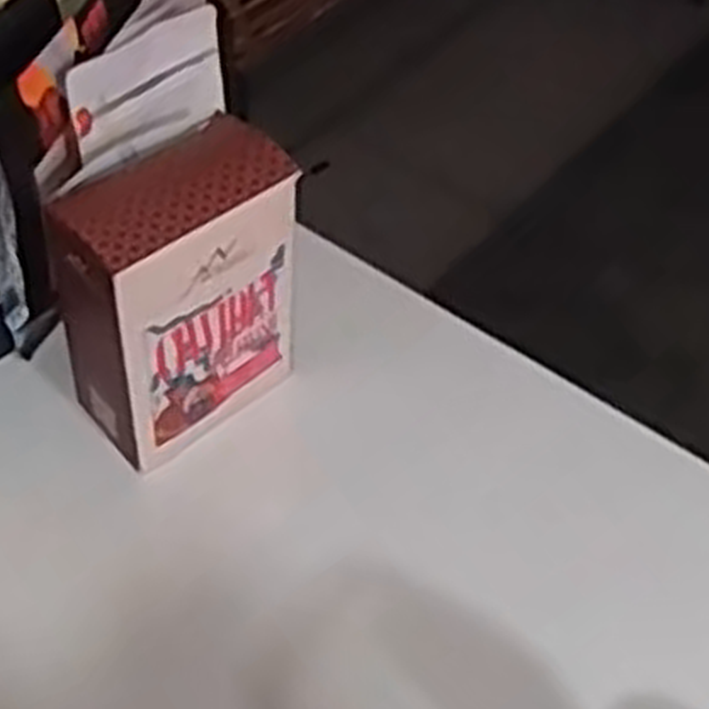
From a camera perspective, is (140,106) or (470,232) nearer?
(140,106)

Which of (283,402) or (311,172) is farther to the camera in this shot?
(311,172)

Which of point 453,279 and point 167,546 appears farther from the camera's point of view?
point 453,279

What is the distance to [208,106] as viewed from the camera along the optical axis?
0.603 meters

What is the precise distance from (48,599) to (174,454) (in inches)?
3.93

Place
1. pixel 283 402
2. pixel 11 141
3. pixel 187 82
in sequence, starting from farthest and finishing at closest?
pixel 283 402 > pixel 187 82 > pixel 11 141

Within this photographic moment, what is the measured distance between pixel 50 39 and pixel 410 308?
253 mm

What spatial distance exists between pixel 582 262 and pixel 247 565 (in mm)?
1374

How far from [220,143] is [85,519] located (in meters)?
0.210

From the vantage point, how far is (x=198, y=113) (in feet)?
1.977

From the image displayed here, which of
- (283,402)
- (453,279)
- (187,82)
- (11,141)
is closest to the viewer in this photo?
(11,141)

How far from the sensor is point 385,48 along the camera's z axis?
2059mm

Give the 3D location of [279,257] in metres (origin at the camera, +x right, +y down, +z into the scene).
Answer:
(-0.037, -0.048, 0.601)

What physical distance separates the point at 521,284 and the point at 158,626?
1.371 meters

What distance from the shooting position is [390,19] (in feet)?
6.753

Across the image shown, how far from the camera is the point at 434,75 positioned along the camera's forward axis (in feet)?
6.699

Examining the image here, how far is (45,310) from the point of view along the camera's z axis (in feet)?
2.117

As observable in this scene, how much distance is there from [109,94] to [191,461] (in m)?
0.200

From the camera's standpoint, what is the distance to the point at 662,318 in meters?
1.933

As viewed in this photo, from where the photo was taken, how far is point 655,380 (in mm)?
1904

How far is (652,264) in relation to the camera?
1949mm

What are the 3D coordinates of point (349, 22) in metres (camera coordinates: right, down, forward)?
(-0.009, -0.562, 2.045)

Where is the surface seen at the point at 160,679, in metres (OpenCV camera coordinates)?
(-0.093, 0.155, 0.585)
